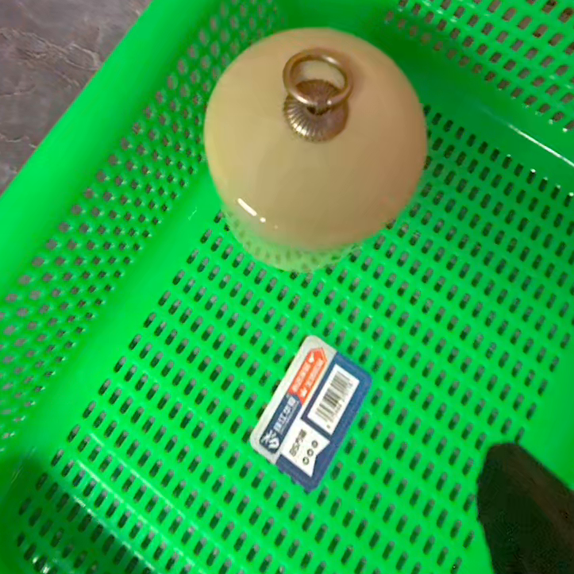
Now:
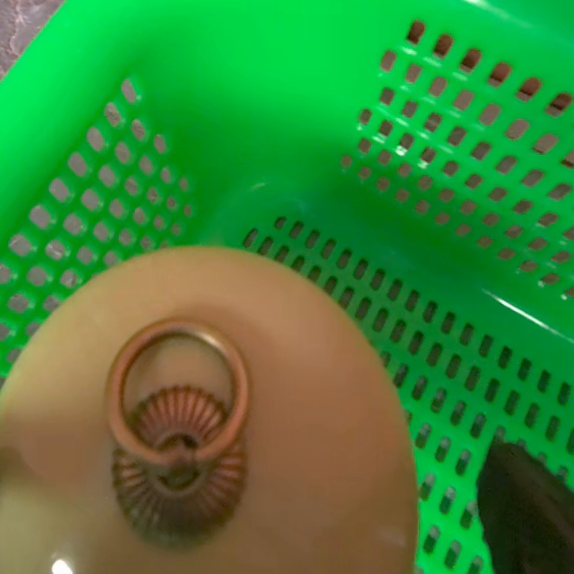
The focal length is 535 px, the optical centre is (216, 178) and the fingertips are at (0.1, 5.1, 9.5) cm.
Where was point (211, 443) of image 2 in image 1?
[333, 99]
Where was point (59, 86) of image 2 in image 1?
out of view
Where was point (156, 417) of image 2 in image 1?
[305, 89]
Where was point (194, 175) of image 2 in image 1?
[292, 10]
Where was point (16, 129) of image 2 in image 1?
out of view
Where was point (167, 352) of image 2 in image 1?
[308, 65]
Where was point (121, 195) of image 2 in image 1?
[255, 13]
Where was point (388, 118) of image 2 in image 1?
out of view
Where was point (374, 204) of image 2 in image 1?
[405, 46]
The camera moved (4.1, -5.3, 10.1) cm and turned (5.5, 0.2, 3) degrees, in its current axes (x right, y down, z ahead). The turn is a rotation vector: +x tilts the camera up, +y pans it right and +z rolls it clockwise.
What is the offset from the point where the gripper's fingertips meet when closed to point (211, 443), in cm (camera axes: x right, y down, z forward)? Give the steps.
Same point in image 1: (333, 99)
Lens distortion: small, but non-square pixels can throw off triangulation
Estimated depth: about 8.6 cm
Right of the camera: about -0.1 cm
Down from the camera: about 4.0 cm
Offset = (right, down, depth) - fingertips = (-0.1, 4.0, 8.6) - (0.1, 5.1, 9.5) = (-0.2, -1.1, -0.9) cm
Would closing now pinch that exact spot? maybe
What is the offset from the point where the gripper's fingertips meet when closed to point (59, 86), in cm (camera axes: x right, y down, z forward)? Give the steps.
Same point in image 1: out of view, so can't triangulate
Estimated depth: about 13.2 cm
Right of the camera: about -3.9 cm
Down from the camera: about -2.1 cm
Offset = (right, down, depth) - fingertips = (-3.9, -2.1, 13.2) - (0.1, 5.1, 9.5) = (-4.0, -7.2, 3.7) cm
Would closing now pinch that exact spot? no
